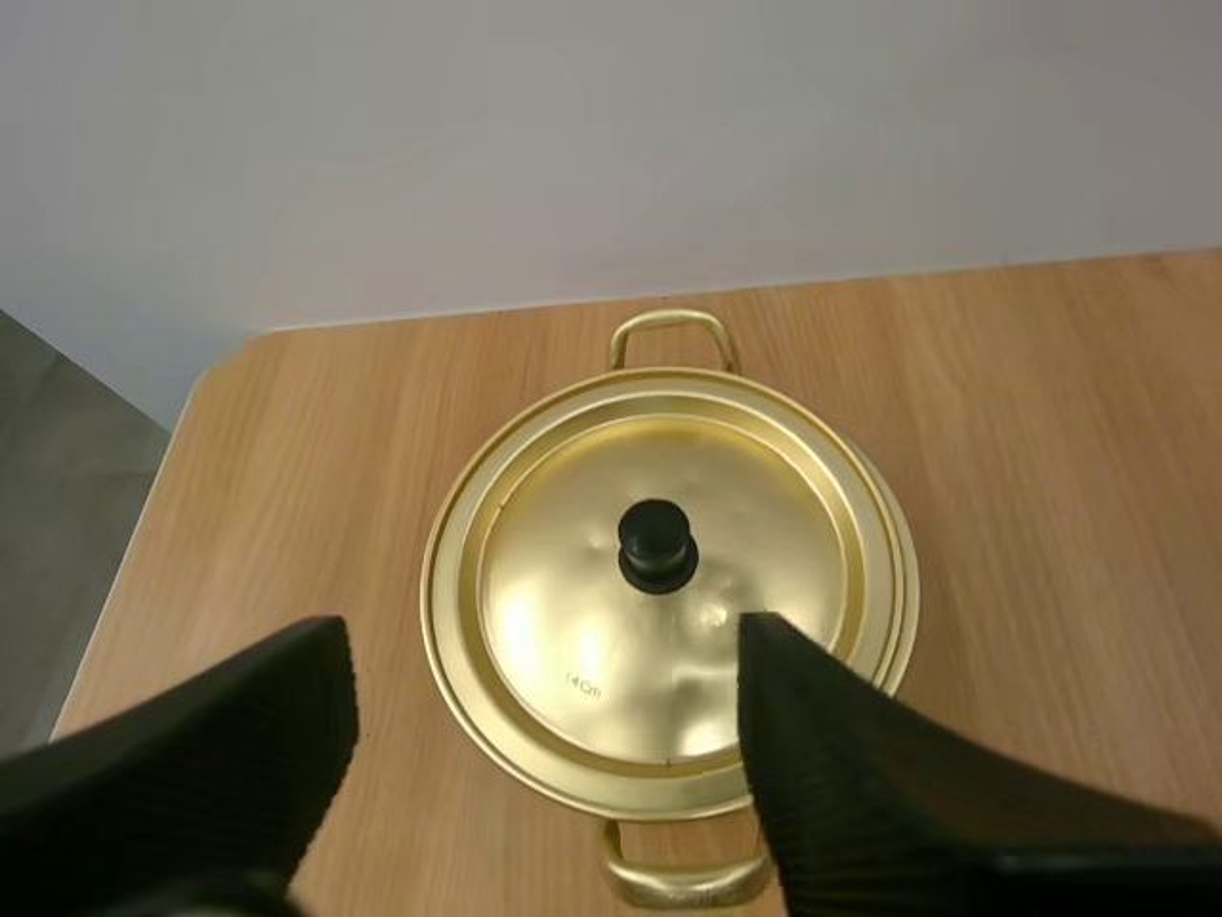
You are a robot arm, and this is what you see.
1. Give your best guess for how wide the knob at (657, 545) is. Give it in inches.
1.0
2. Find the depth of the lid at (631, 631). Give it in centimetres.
24.9
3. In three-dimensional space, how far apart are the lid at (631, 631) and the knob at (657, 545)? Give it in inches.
1.2
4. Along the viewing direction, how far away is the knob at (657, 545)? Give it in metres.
0.243
